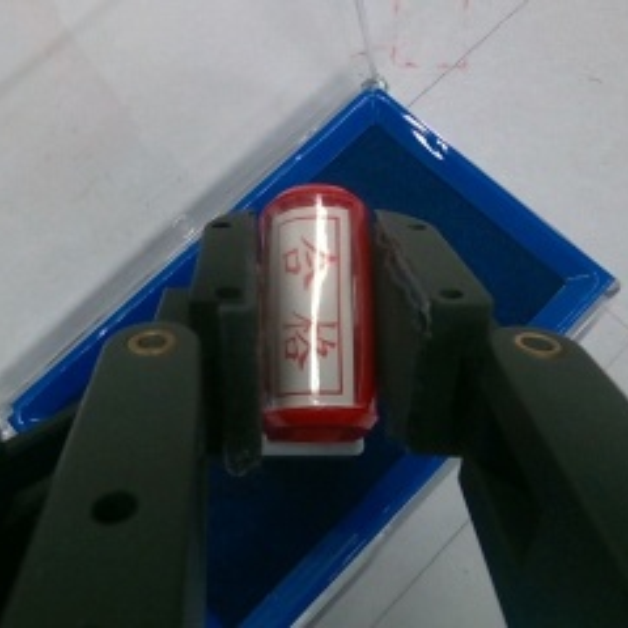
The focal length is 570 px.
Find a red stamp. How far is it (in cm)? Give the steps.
Position in the image: (317, 315)
Edges: (311, 184), (320, 443)
Apparent span = sqrt((320 - 311)^2 + (443 - 184)^2) = 259 px
True span ≈ 5.0 cm
Depth = focal length * true span / apparent span = 570 * 5.0 / 259 = 11.0 cm
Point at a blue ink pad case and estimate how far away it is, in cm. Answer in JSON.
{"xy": [490, 257], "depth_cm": 14.5}
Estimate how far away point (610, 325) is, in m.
0.154
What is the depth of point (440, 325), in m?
0.082
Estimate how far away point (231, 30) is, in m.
0.187
